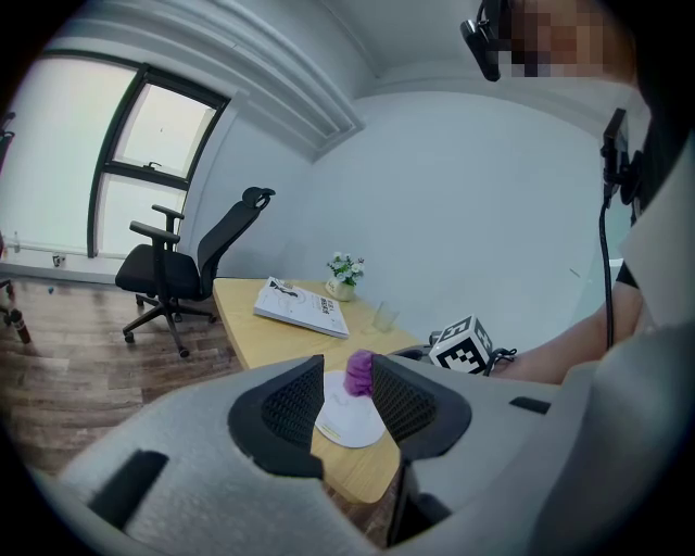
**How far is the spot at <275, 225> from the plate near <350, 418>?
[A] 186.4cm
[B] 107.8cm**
[A] 186.4cm

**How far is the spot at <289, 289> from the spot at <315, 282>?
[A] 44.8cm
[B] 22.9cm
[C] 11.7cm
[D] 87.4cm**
[B] 22.9cm

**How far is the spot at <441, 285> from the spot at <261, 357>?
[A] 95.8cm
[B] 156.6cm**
[A] 95.8cm

